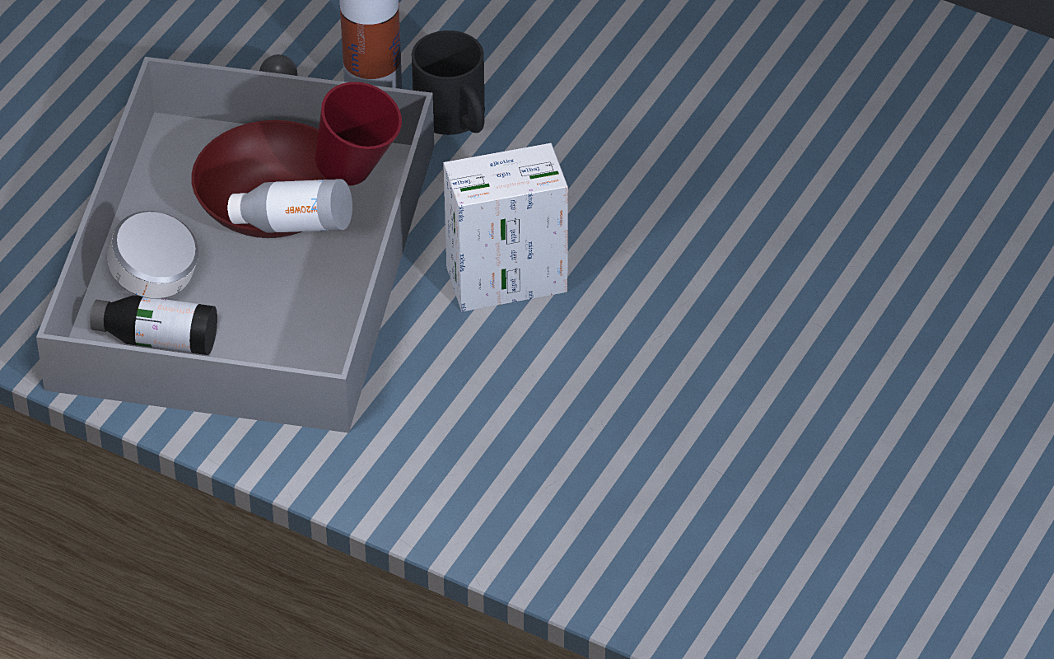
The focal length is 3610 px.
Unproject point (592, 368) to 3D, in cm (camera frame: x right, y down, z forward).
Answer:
(6.3, 3.8, 349.0)

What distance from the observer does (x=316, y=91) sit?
12.044 ft

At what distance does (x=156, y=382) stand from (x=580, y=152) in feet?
1.762

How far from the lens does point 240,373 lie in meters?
3.402

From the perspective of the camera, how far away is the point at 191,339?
3.470 meters

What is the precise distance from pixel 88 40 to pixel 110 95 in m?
0.090

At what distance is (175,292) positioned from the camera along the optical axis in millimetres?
3497

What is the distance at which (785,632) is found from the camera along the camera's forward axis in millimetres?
3266

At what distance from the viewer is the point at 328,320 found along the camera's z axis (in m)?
3.531

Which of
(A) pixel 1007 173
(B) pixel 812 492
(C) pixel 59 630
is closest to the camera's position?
(B) pixel 812 492

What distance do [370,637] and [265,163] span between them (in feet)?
2.601

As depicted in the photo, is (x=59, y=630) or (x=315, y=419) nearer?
(x=315, y=419)

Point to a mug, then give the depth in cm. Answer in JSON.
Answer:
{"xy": [451, 80], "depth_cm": 366.1}

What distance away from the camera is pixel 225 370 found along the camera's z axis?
3402 mm

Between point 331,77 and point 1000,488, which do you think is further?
point 331,77

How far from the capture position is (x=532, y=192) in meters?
3.449

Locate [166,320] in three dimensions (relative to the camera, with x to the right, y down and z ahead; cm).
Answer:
(-34.6, -0.8, 347.1)

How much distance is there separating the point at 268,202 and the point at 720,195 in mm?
468
